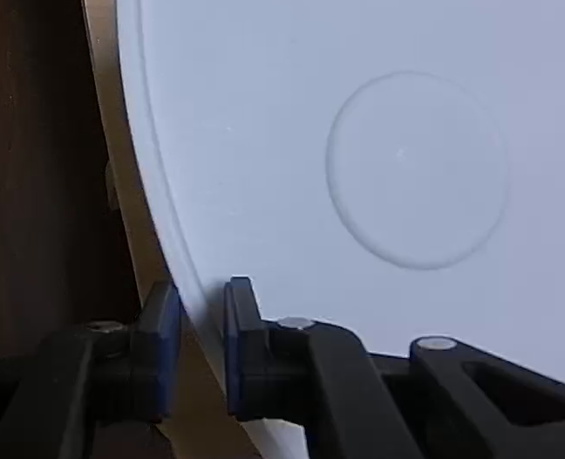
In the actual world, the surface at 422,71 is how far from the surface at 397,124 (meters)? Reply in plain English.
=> Measured in 3D, the distance from the surface at 422,71 to the surface at 397,124 is 0.021 m.
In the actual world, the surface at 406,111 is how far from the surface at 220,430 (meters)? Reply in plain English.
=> Measured in 3D, the distance from the surface at 406,111 to the surface at 220,430 is 0.179 m.
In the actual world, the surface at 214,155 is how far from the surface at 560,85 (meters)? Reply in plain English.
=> Measured in 3D, the distance from the surface at 214,155 to the surface at 560,85 is 0.123 m.
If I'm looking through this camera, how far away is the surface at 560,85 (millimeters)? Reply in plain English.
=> In this image, the depth of the surface at 560,85 is roughly 208 mm.
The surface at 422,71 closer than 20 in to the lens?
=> yep
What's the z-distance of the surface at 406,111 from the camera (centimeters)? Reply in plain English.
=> Along the camera's viewing axis, the surface at 406,111 is 19.4 cm out.
